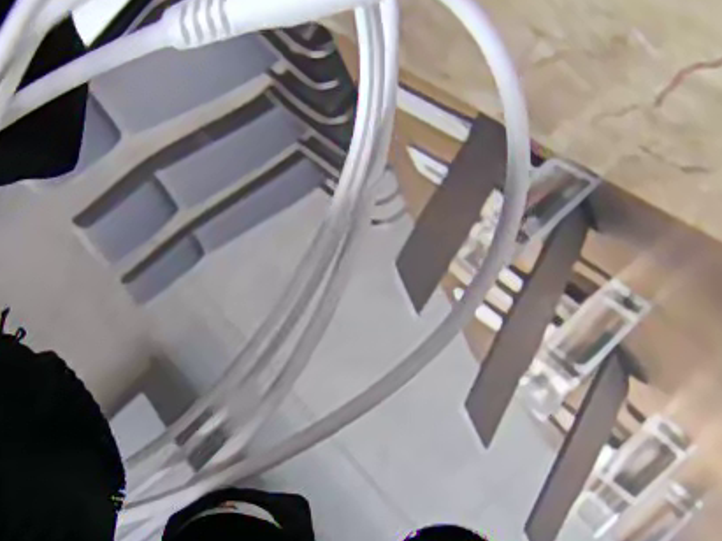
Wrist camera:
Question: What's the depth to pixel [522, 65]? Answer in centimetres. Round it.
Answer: The distance between the lens and pixel [522, 65] is 53 cm.

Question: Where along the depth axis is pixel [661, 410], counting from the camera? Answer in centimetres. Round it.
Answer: Pixel [661, 410] sits 52 cm from the camera.

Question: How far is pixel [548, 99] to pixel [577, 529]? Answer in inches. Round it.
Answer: The direct distance between pixel [548, 99] and pixel [577, 529] works out to 9 in.

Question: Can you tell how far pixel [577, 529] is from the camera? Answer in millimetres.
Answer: Seen from the camera, pixel [577, 529] lies at a depth of 509 mm.

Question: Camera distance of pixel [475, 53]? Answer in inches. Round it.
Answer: The distance between the lens and pixel [475, 53] is 23 in.

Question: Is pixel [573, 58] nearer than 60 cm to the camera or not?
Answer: yes

